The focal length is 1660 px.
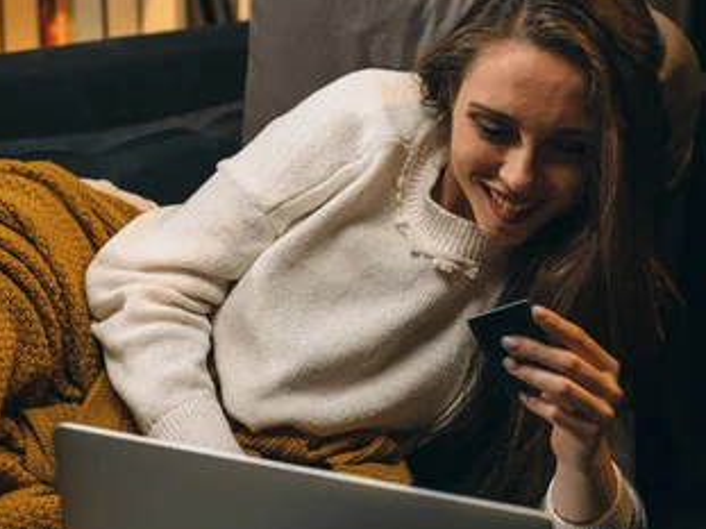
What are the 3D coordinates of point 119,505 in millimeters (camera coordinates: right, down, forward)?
(-168, 173, 1191)

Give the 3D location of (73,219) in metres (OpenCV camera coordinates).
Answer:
(-0.31, -0.05, 1.81)

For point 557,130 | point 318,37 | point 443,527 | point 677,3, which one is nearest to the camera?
point 443,527

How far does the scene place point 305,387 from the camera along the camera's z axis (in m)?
1.68

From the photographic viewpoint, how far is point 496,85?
1539 millimetres

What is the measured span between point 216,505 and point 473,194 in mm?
538

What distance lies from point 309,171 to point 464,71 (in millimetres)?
190

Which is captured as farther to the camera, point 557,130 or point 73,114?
point 73,114

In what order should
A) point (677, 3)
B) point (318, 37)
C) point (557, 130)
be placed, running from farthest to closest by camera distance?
1. point (677, 3)
2. point (318, 37)
3. point (557, 130)

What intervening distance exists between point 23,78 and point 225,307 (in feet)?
1.82

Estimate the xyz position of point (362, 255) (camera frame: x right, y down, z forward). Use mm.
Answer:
(9, -9, 1697)

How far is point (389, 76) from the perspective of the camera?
178 centimetres

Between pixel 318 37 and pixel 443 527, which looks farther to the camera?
pixel 318 37

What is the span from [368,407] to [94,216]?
1.29ft

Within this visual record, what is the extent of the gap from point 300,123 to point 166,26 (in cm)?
153

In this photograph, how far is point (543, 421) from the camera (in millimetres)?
1605

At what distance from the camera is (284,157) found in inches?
66.6

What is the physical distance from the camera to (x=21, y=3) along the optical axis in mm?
3045

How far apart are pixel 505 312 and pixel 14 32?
1.95 metres

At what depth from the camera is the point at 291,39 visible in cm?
198

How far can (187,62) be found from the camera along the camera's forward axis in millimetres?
2221

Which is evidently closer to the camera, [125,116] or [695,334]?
[695,334]

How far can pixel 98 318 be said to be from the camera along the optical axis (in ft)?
5.67
